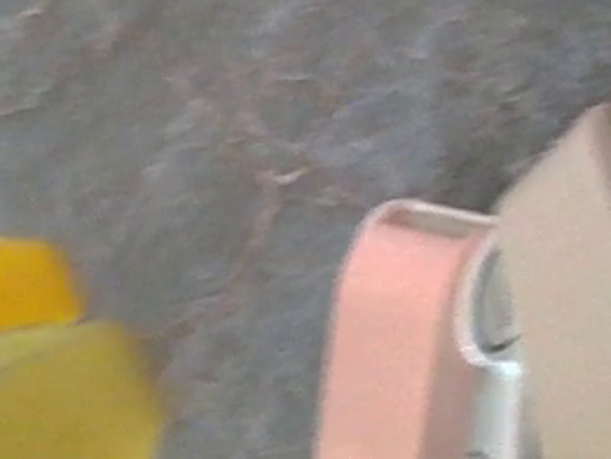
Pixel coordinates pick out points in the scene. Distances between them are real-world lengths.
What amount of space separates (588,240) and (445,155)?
5.7 centimetres

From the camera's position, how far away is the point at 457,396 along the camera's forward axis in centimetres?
15.7

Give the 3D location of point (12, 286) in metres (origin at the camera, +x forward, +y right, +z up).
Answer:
(0.162, -0.050, -0.010)

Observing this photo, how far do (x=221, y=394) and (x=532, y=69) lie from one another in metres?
0.13

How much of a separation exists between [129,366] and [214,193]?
0.12 m

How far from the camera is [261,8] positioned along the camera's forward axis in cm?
20.5

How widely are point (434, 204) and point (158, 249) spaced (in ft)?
0.31

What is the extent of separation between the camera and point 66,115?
0.875 feet

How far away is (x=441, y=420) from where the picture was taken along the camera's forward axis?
15.5 centimetres

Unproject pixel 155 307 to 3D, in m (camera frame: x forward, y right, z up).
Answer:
(0.258, -0.041, -0.022)

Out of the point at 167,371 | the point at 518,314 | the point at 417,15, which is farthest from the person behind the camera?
the point at 167,371

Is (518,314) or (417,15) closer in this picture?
(518,314)

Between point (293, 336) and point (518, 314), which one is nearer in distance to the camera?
point (518, 314)

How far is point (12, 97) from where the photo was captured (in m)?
0.28

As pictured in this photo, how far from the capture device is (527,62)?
0.16m

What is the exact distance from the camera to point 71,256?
0.28 meters

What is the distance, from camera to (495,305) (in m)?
0.16

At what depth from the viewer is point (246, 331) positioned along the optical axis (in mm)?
233

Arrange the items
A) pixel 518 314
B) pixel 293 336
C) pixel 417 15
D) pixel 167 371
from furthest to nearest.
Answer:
pixel 167 371 > pixel 293 336 > pixel 417 15 > pixel 518 314

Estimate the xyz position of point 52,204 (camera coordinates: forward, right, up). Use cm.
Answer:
(28.2, -7.5, 0.7)

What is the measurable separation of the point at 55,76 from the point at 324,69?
0.338ft

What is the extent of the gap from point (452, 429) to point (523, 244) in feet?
0.13
